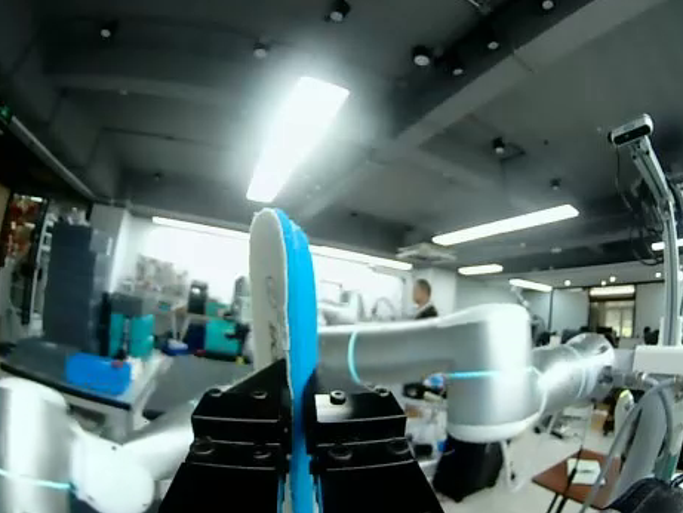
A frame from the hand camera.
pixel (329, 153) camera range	314 cm
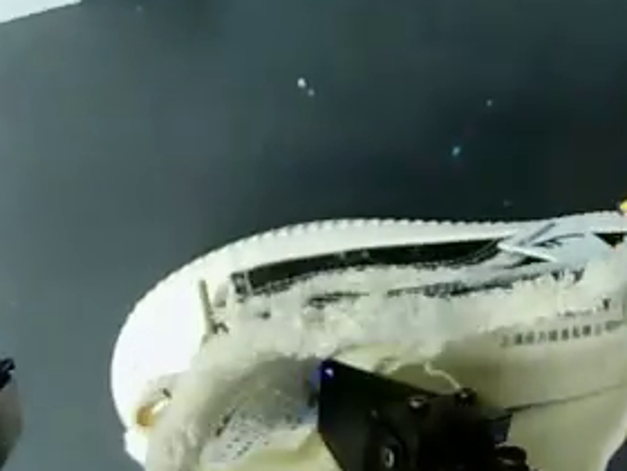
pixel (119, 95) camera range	21 cm
